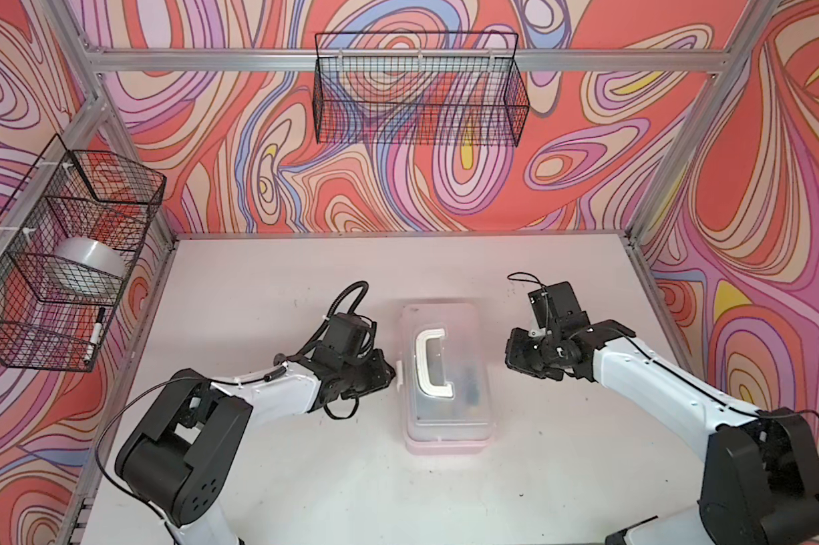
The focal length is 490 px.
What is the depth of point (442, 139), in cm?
109.0
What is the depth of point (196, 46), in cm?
92.2
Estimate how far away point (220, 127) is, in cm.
105.4
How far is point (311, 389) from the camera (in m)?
0.661
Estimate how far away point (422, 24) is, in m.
0.909
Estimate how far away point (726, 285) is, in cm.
94.7
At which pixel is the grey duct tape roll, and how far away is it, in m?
(97, 255), 0.751 m
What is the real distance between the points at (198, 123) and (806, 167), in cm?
110.4
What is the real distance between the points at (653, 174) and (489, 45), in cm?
53.2
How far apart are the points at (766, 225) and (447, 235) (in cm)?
65.5
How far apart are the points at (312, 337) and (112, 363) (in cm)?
51.9
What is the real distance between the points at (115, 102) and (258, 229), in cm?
42.0
